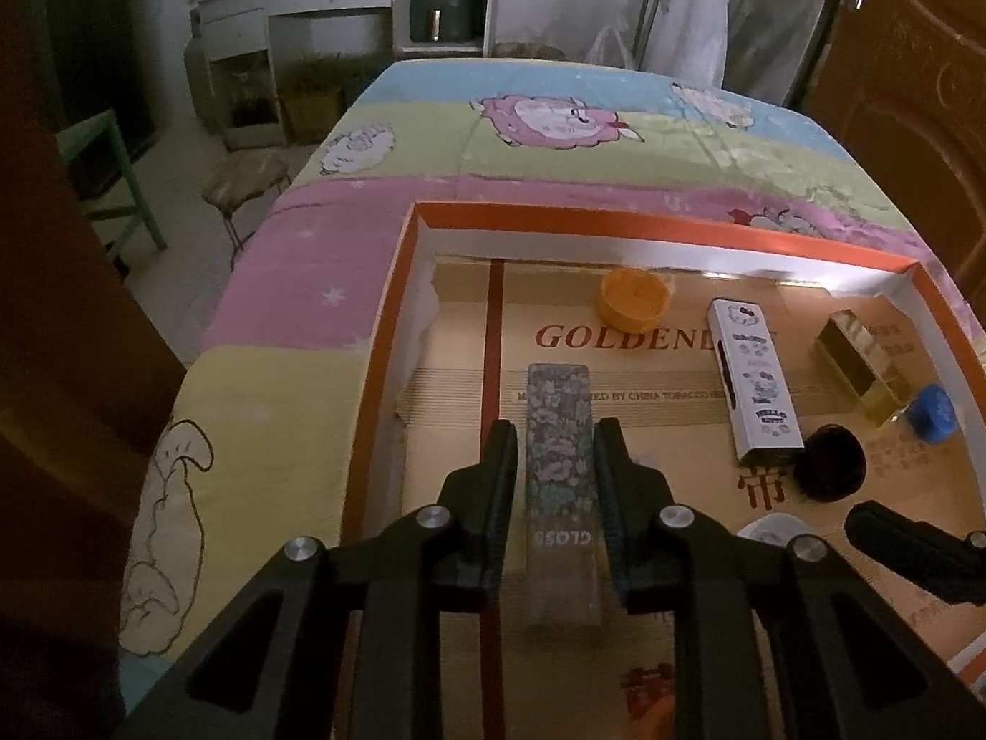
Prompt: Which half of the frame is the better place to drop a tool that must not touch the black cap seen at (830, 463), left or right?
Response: left

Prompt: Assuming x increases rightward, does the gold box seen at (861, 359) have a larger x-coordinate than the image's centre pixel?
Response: yes

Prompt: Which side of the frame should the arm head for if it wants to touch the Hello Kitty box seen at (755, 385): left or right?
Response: right

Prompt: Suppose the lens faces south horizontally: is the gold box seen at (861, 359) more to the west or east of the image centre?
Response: west

